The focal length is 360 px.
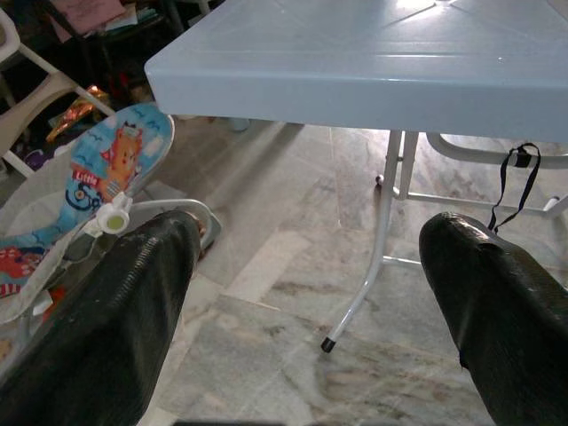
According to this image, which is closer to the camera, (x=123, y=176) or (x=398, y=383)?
(x=398, y=383)

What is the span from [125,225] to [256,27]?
663 millimetres

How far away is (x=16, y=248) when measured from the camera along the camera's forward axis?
100.5cm

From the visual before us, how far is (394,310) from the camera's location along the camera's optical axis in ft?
2.926

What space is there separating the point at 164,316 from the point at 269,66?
0.249 m

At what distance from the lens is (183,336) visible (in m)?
0.932

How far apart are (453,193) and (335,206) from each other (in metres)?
0.377

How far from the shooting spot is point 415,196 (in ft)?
3.136

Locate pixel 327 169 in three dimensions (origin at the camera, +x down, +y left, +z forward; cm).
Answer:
(-15.1, -14.5, 126.0)

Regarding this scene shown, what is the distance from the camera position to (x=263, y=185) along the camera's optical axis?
125.1 centimetres

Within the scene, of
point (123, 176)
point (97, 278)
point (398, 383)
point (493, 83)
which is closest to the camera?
point (97, 278)

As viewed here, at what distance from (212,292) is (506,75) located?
90.4cm

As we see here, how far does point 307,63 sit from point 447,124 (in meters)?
0.113

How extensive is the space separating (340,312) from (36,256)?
2.763 ft

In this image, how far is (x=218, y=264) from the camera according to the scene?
106.4cm

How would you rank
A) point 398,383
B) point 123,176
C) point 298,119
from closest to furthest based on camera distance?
1. point 298,119
2. point 398,383
3. point 123,176

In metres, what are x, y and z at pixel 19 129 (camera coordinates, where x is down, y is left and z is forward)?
(-0.275, 0.877, 1.188)

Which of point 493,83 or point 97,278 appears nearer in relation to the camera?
point 97,278

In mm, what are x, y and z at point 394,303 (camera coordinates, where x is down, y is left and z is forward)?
(226, -271, 903)

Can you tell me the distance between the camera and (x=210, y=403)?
817 mm

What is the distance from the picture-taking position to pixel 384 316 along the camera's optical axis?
88.6cm

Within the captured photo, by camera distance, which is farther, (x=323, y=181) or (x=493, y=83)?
(x=323, y=181)

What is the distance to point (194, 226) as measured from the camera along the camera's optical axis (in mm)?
100
